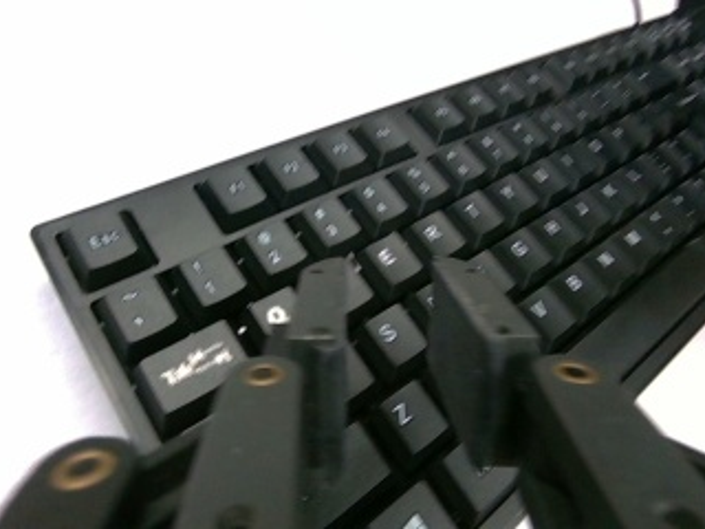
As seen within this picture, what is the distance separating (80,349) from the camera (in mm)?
127

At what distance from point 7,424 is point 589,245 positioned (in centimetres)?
18.1

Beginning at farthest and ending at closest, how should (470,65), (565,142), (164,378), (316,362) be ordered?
(470,65) → (565,142) → (164,378) → (316,362)

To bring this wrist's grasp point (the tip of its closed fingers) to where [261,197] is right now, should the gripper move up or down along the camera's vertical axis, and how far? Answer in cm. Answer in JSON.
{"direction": "up", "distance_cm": 2.7}

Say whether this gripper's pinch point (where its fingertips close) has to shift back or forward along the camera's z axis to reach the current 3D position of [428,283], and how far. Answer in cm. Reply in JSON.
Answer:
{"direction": "forward", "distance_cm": 3.2}

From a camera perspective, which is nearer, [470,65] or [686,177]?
[686,177]

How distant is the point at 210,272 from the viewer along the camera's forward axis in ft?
0.41

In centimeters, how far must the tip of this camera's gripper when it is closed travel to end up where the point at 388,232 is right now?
3.9

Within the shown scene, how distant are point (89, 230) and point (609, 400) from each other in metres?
0.12

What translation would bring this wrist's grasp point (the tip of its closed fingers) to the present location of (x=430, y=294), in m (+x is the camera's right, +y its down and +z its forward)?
(0.013, 0.001, 0.024)

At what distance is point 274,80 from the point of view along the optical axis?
20.1 cm

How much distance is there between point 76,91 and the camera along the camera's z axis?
17.2 cm

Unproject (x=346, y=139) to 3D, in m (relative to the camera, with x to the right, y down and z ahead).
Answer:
(-0.002, -0.041, 0.158)

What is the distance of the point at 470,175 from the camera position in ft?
0.54

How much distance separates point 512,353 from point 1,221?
146 mm

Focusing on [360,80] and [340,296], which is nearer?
[340,296]

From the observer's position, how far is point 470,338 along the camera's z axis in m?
0.08

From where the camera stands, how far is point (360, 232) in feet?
0.46

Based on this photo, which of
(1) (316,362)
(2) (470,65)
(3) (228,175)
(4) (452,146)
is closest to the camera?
(1) (316,362)

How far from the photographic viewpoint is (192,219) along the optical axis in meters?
0.13

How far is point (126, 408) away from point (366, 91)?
0.16m

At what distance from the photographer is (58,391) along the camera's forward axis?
0.393 feet

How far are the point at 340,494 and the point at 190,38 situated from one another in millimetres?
187

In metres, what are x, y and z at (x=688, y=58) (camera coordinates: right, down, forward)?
(0.180, -0.111, 0.255)

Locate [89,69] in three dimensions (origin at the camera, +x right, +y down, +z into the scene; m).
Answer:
(-0.099, -0.074, 0.179)

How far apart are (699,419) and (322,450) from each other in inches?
5.99

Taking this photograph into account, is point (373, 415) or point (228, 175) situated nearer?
point (373, 415)
